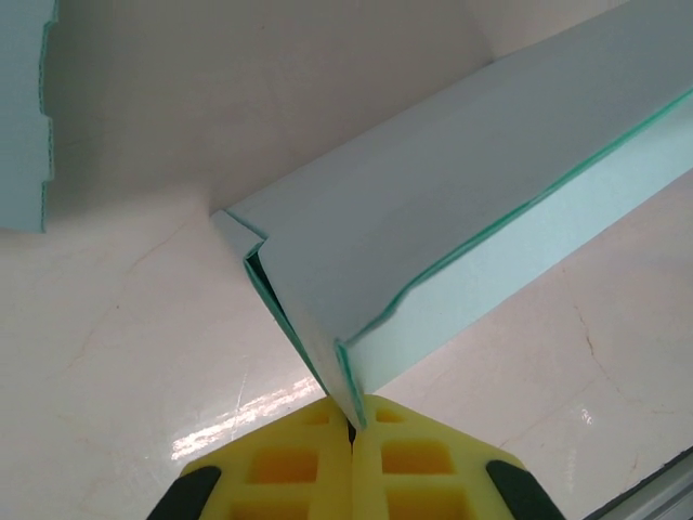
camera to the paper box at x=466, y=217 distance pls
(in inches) 2.8 in
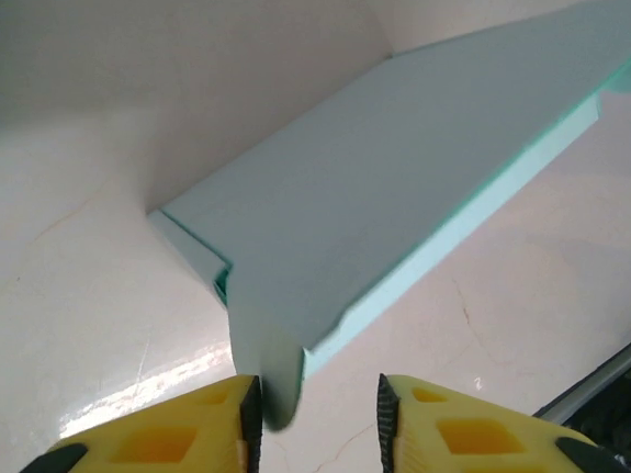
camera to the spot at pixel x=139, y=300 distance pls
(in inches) 7.6 in
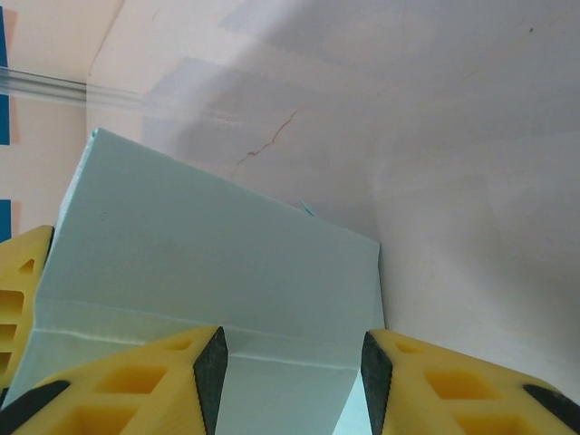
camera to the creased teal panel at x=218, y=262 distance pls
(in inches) 3.8 in
